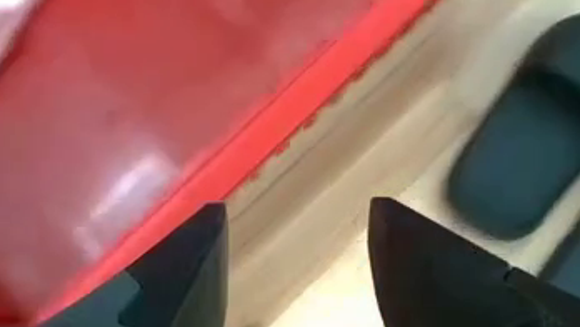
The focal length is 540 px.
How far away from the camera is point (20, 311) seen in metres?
0.391

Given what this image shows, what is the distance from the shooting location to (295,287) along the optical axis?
16.44 inches

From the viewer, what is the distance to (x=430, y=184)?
0.451m

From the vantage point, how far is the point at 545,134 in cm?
44.5

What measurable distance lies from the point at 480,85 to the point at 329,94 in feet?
0.898

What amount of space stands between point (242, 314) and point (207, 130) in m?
0.148

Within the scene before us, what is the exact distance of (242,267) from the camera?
0.419 m

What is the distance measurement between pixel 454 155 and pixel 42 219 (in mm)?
337

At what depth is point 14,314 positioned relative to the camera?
1.270 feet

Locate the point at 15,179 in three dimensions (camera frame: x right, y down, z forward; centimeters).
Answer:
(-22.1, 1.3, 42.1)

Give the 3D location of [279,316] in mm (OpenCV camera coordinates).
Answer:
(-9, 113, 410)

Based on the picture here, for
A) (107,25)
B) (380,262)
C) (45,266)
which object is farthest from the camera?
(107,25)

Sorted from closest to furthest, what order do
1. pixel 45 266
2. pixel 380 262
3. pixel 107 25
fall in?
1. pixel 380 262
2. pixel 45 266
3. pixel 107 25

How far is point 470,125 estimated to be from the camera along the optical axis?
0.470m

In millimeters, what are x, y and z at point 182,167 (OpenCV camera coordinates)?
(-88, 3, 435)

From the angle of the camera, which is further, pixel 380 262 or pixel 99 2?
pixel 99 2

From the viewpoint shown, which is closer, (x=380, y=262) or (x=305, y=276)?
(x=380, y=262)

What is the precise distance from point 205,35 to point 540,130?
0.954ft

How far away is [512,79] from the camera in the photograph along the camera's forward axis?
46.7 centimetres

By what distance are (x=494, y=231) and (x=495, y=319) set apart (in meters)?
0.375

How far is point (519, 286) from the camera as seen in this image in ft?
0.238

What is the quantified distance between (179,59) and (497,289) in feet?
1.393
